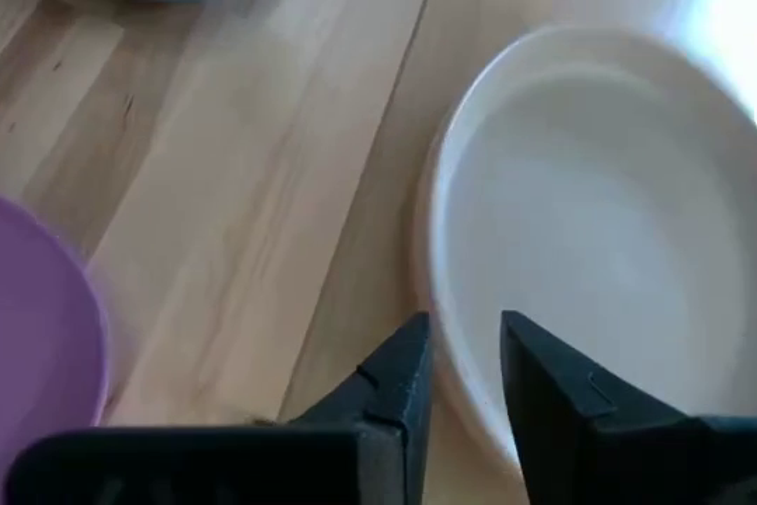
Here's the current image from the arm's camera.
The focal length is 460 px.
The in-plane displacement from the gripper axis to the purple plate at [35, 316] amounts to 20.7 cm left and 5.3 cm down.
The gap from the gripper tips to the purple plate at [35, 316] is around 23.7 cm.
